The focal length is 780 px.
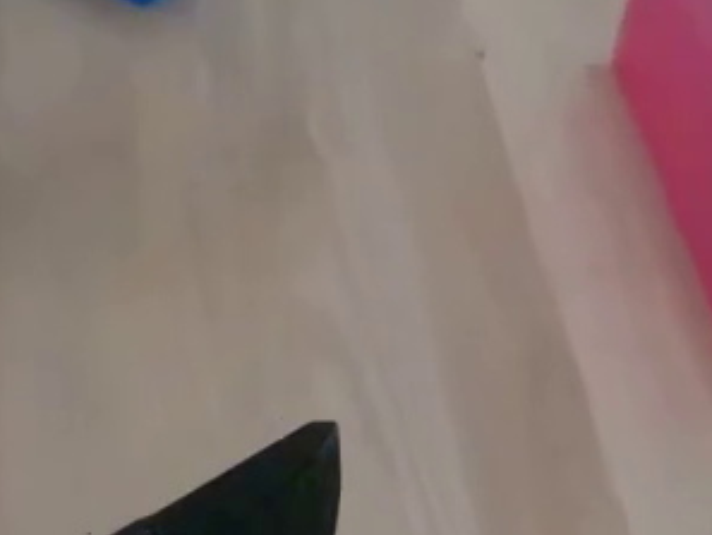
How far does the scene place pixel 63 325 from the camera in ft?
0.829

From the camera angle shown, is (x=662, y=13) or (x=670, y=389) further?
(x=662, y=13)

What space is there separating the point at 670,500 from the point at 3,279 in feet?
0.717

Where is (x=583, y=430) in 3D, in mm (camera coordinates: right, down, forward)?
(73, 52, 240)

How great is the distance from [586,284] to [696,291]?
42 millimetres

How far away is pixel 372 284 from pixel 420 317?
0.020 meters

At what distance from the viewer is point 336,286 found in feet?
0.866

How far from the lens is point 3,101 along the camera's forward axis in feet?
0.979

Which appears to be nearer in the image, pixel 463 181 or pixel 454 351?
pixel 454 351

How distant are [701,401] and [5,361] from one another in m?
0.218

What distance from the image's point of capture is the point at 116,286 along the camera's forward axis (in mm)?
260

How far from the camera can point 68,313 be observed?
0.836 ft

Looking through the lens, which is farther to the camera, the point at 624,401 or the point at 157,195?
the point at 157,195

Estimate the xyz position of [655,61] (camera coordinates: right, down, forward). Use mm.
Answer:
(114, -78, 287)

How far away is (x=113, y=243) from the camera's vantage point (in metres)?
0.269

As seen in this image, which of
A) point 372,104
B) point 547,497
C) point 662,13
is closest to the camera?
point 547,497

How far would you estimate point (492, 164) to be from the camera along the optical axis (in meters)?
0.296

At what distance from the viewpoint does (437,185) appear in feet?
0.950

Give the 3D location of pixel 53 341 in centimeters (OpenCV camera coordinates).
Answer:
(-8.9, 2.3, 24.9)

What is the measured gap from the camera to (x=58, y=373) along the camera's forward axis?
0.800 feet

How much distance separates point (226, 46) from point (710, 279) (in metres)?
0.204

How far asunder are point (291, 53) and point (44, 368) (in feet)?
0.498

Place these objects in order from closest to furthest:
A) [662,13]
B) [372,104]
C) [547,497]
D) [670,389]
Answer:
[547,497], [670,389], [662,13], [372,104]
